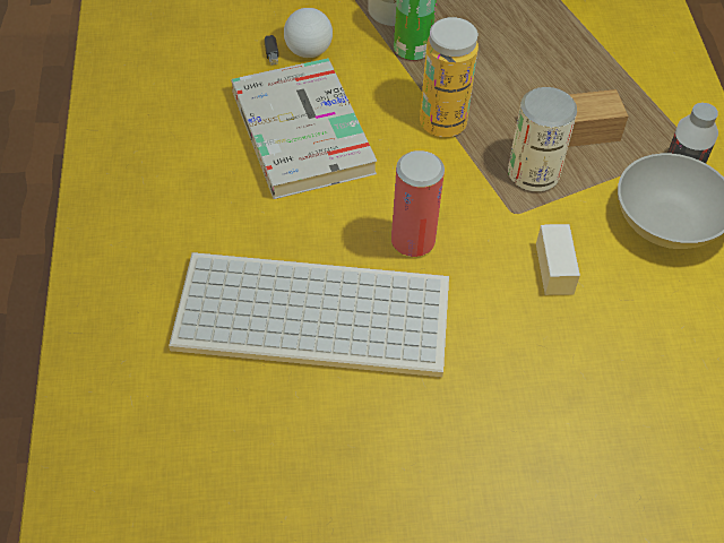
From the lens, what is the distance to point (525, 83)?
1408mm

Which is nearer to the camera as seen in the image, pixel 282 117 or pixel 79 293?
pixel 79 293

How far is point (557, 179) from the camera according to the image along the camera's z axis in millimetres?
1284

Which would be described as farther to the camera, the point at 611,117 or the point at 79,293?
the point at 611,117

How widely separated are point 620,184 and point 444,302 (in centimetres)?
26.6

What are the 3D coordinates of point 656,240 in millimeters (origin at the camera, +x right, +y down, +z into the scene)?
(342, -36, 1200)

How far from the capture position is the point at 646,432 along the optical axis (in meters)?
1.093

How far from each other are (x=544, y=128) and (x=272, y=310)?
0.378 m

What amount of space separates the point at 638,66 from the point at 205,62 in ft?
1.965

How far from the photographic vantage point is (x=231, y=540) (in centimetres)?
101.2

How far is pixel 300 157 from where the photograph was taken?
128.3cm

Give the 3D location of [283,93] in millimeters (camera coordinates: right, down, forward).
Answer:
(-103, -233, 1350)

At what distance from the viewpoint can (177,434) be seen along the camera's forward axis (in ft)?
3.541

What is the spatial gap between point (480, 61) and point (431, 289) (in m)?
0.410

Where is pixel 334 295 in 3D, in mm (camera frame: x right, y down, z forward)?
(-31, 28, 1172)

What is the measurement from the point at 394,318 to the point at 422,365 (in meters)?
0.067

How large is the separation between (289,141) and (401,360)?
0.341 meters

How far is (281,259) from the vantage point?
4.000ft

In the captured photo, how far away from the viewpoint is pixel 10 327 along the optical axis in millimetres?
1872

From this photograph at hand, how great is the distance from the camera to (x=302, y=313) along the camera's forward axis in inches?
45.55
